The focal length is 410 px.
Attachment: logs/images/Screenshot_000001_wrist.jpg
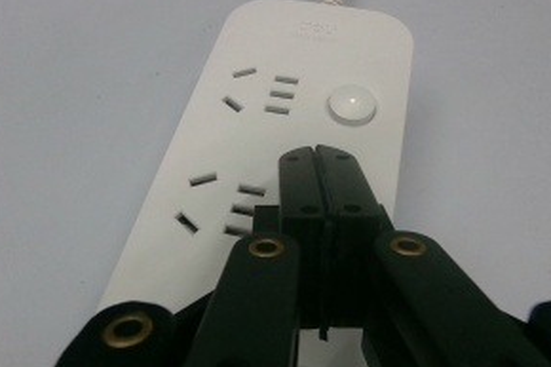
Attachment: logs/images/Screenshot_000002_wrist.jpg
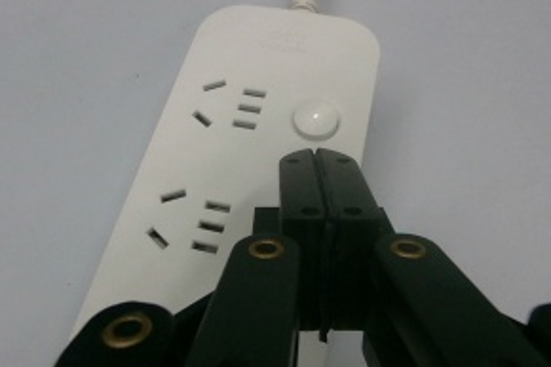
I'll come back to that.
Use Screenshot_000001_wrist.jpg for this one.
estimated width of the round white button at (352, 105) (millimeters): 16
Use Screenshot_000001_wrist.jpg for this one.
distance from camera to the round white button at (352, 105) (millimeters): 130
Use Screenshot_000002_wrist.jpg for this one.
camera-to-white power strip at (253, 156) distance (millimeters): 133
